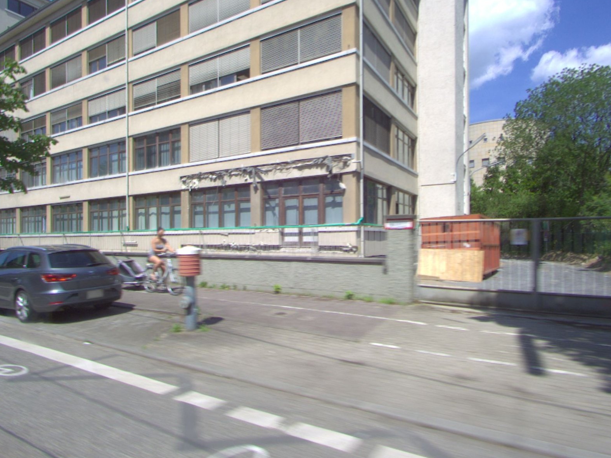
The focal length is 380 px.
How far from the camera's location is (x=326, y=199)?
2024cm

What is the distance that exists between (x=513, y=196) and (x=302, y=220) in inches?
1308

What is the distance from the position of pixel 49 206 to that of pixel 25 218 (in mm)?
5492

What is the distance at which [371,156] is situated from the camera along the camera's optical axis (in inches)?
808

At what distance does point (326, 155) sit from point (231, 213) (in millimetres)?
7374

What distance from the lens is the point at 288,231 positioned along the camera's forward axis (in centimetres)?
2097

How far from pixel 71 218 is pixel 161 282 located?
27739 mm

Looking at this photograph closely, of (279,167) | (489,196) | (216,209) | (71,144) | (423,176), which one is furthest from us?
(489,196)

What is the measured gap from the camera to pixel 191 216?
24.8 meters

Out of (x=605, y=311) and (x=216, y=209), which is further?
(x=216, y=209)

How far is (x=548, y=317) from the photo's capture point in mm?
7325

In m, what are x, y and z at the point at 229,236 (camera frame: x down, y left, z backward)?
(0.43, 4.60, -22.76)

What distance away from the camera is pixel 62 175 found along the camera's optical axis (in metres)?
33.2

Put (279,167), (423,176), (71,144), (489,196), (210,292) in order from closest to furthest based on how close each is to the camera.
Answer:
(210,292), (279,167), (423,176), (71,144), (489,196)

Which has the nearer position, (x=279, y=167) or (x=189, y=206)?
(x=279, y=167)

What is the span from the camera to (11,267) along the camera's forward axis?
767cm

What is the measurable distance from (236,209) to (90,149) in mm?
16373

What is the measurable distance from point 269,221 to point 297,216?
1.89 metres

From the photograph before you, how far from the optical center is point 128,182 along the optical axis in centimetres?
2766

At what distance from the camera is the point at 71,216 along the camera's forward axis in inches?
1290

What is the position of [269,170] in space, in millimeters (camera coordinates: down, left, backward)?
(-3169, 2026, -21322)

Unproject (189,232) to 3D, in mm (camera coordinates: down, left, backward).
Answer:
(240, 7524, -24491)
